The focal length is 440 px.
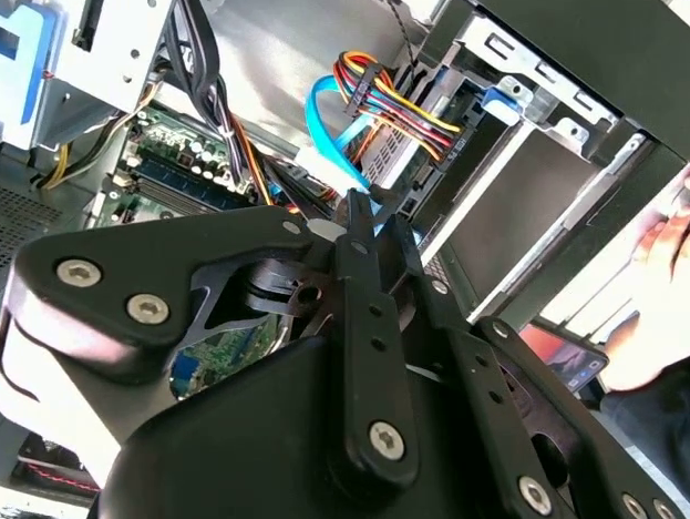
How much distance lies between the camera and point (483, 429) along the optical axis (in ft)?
0.246

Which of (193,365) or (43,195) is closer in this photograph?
(43,195)

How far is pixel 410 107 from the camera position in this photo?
0.632 ft

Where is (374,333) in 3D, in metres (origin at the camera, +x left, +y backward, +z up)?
(-0.006, -0.086, -0.014)

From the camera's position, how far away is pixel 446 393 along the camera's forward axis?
0.293ft

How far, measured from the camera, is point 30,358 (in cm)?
6.9

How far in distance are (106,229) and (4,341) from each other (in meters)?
0.025

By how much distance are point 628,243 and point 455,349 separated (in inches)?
16.53

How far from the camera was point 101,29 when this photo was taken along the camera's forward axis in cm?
16.0

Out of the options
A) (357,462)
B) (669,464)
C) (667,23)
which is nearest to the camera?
(357,462)

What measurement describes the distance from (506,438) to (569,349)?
469mm

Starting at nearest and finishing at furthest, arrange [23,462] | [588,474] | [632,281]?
[588,474]
[23,462]
[632,281]

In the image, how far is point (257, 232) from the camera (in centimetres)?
10.4

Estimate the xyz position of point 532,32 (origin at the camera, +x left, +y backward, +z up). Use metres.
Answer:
(-0.070, -0.161, 0.084)

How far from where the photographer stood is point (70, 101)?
0.202 m

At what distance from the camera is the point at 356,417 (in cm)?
6.5

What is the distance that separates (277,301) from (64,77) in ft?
0.451

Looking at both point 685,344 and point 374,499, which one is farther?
point 685,344

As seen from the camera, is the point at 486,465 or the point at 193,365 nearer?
the point at 486,465

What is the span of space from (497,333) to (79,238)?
99 mm

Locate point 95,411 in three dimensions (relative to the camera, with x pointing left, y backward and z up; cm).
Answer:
(3.6, -6.2, -2.2)

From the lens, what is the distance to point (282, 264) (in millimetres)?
111

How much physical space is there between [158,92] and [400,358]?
1.016ft
